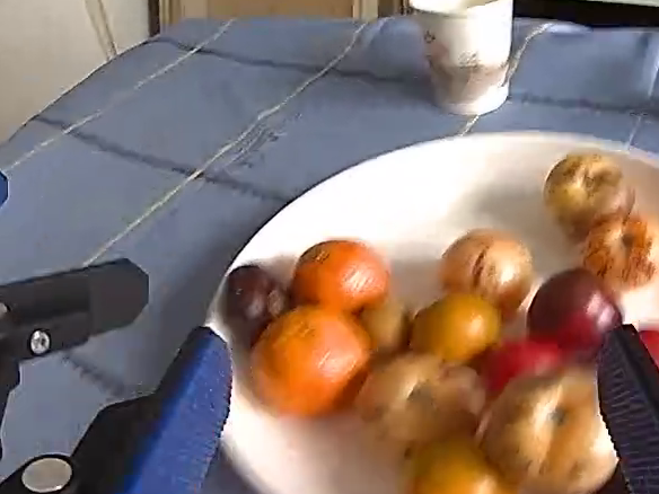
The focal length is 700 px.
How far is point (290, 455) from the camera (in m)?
0.26
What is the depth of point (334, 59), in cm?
60.0
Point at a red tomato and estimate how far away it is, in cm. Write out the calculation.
Pixel: (503, 351)
Endpoints: (481, 377), (552, 343)
Apparent span = √((552 - 481)² + (377 - 343)²) = 79 px
True span ≈ 3.1 cm
Distance from the camera = focal length × true span / apparent span = 700 × 3.1 / 79 = 27.5 cm
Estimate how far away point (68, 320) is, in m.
0.14
